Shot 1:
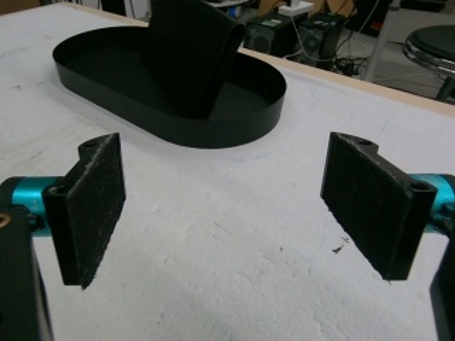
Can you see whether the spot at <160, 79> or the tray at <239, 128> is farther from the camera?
spot at <160, 79>
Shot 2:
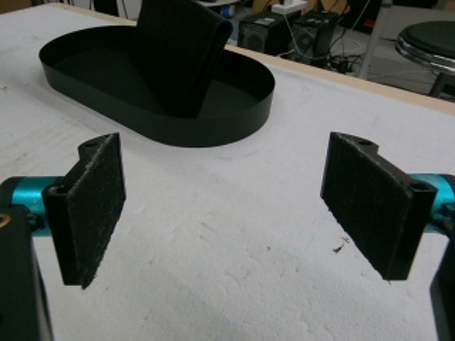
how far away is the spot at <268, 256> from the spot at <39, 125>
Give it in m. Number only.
0.246
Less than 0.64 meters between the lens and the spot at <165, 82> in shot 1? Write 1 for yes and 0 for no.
1
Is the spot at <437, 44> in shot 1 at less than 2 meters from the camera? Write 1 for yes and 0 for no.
1
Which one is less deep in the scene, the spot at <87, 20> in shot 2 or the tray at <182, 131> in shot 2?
tray at <182, 131> in shot 2
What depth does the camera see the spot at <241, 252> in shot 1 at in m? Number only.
0.196
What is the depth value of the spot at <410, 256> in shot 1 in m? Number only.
0.082
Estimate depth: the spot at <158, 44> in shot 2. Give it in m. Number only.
0.335
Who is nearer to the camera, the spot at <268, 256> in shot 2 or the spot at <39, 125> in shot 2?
spot at <268, 256> in shot 2
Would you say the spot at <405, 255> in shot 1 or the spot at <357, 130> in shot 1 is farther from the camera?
spot at <357, 130> in shot 1
